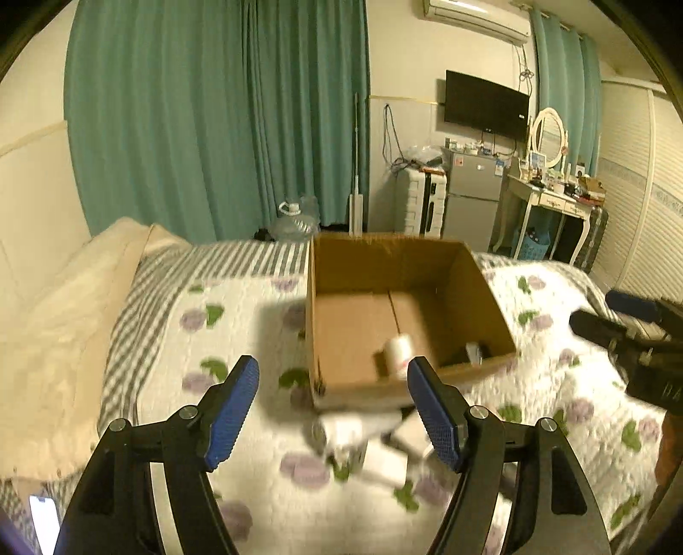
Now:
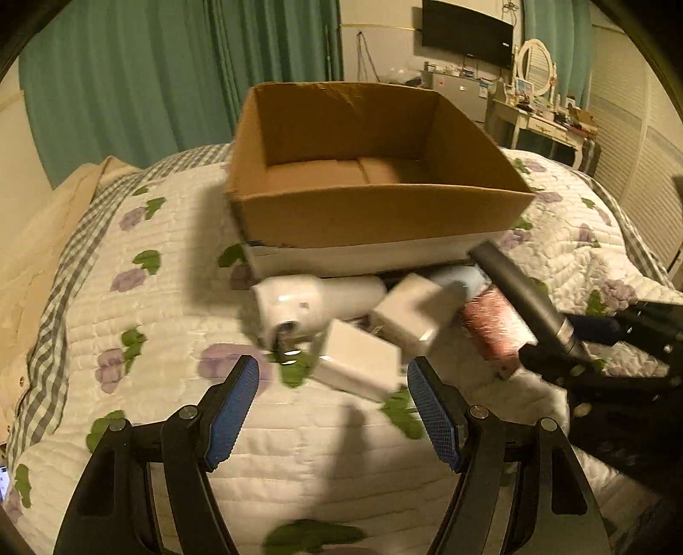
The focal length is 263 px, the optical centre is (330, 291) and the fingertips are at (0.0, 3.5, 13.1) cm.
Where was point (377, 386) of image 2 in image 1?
[392, 481]
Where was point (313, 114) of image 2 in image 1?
[358, 261]
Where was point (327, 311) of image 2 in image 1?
[365, 435]
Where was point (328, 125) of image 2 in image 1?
[369, 269]
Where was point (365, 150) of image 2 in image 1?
[395, 284]
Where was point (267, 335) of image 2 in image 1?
[327, 451]
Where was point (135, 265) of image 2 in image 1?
[203, 369]
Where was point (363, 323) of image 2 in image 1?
[385, 438]
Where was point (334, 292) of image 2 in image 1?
[370, 422]
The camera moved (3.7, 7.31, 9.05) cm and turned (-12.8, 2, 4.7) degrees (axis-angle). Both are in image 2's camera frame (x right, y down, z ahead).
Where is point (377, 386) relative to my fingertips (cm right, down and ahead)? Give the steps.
Match in image 1: (392, 481)
Lens distortion: too large to triangulate
Depth by eye ~ 14.8 cm
Right of the camera ~ 2.8 cm
Down from the camera ~ 5.6 cm
From the fingertips = (right, down, depth) - fingertips = (2.8, 5.6, 14.8) - (0.0, 3.5, 13.1) = (2.8, 2.1, 1.7) cm
Would closing now pinch that exact spot? no
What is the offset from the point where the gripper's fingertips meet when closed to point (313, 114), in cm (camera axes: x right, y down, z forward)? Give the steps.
Match in image 1: (358, 261)
Lens distortion: too large to triangulate
Depth by eye ~ 23.6 cm
Right of the camera ~ -1.9 cm
Down from the camera ~ -19.1 cm
From the fingertips = (right, down, depth) - fingertips = (-1.9, -19.1, 23.6) - (0.0, 3.5, 13.1) = (-1.9, -22.6, 10.5) cm
Would closing now pinch that exact spot? no
